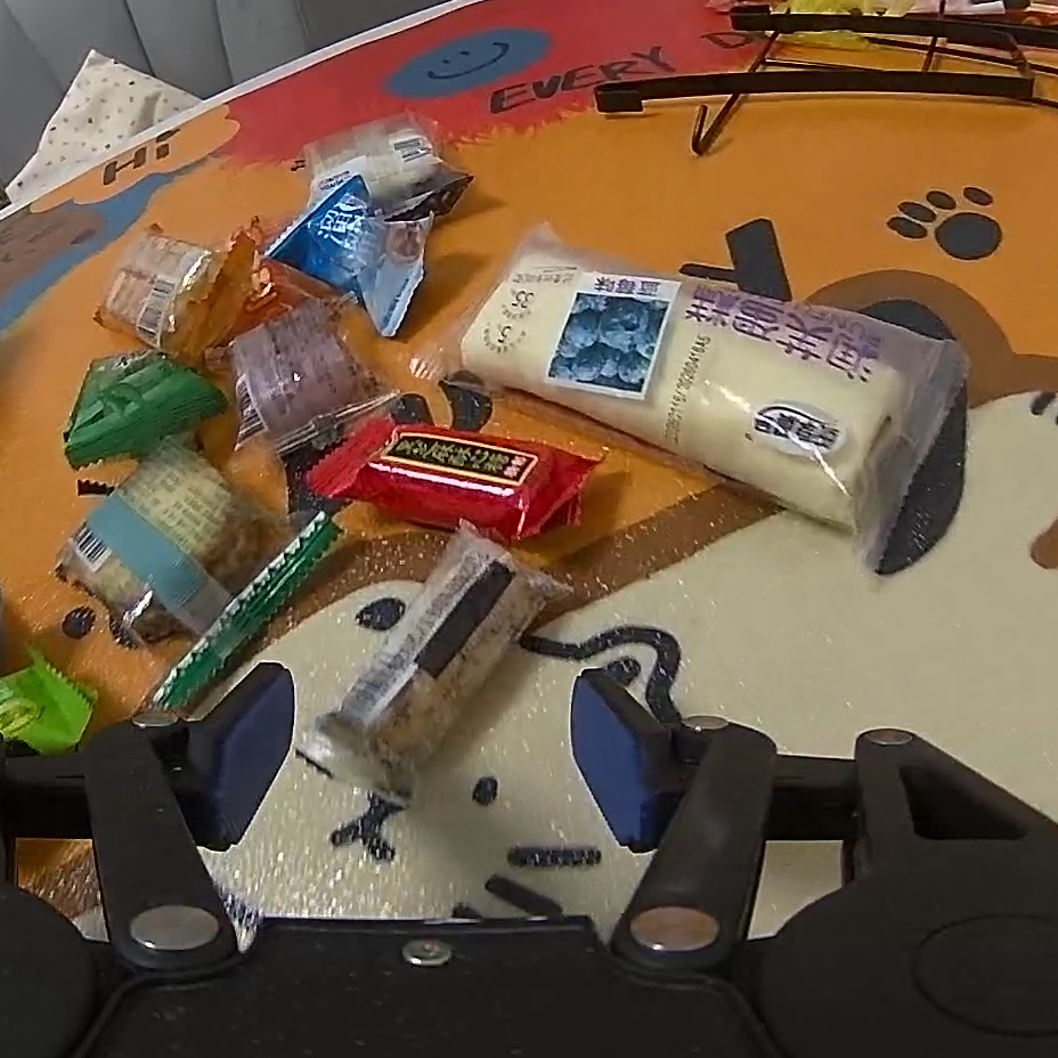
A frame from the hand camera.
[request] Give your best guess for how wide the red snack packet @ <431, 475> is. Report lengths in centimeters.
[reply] ~2.4 cm
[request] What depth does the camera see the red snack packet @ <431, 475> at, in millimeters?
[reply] ~205 mm
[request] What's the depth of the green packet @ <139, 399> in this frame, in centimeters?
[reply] ~25.1 cm
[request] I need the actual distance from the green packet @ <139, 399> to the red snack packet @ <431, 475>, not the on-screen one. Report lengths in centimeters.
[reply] ~10.3 cm
